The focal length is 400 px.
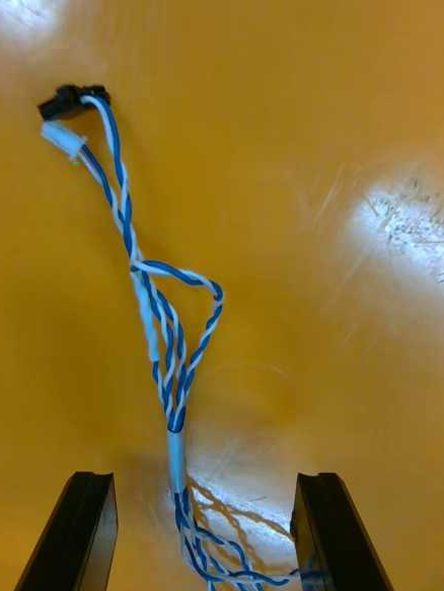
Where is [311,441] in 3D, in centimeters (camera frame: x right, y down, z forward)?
(2.6, 4.3, 11.9)

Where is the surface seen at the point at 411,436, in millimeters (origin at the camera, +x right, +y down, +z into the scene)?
(57, 42, 122)

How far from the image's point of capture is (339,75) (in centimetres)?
8.7

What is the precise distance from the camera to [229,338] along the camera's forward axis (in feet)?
0.348

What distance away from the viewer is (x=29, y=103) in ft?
0.277

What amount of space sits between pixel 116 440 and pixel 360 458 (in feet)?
0.240

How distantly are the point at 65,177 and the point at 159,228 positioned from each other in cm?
2.4

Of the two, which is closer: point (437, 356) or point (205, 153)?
point (205, 153)

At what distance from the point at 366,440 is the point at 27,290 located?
0.342 feet

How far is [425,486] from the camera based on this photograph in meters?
0.128

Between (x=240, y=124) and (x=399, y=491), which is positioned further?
(x=399, y=491)

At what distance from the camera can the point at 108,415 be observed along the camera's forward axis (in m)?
0.111

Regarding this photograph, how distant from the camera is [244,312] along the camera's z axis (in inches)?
4.09

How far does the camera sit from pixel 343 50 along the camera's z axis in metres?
0.086

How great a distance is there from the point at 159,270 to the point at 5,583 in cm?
12.0

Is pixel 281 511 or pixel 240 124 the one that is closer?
pixel 240 124

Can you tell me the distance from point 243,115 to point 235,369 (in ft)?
0.209

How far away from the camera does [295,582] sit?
0.453 feet

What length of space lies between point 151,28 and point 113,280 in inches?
2.22

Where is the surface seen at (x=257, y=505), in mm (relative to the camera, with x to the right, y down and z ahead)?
(11, 66, 125)

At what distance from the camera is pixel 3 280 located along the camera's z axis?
96 mm

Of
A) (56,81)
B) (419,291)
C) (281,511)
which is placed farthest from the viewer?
(281,511)

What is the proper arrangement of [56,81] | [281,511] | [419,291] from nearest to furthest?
[56,81] → [419,291] → [281,511]
